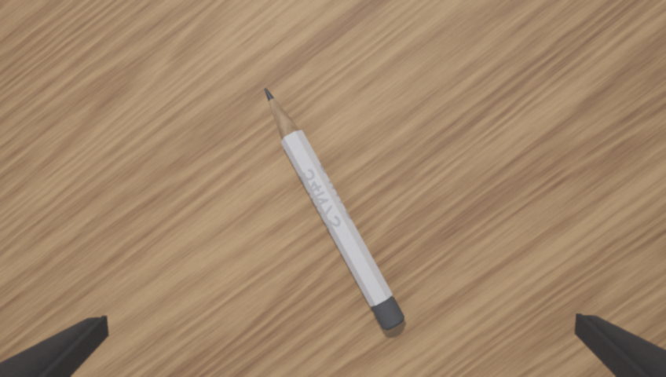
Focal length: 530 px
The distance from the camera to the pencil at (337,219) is 19 centimeters.
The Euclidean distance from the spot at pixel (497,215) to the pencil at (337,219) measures 6 centimeters.
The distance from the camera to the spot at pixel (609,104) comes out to 19 centimeters.
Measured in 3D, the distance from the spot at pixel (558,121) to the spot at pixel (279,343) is 13 centimeters.
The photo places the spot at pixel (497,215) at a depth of 19 centimeters.
